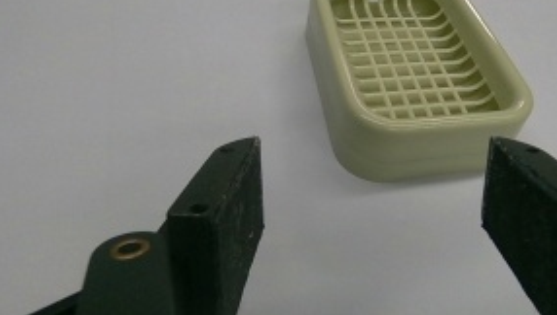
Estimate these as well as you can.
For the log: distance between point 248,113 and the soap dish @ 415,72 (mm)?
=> approx 89 mm
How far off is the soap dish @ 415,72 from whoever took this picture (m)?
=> The camera is 0.212 m from the soap dish @ 415,72.
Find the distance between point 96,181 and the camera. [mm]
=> It's roughly 189 mm from the lens.
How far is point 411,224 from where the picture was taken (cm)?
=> About 17.1 cm from the camera.
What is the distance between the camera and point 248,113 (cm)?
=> That's 21.1 cm.
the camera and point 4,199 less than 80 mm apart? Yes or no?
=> No
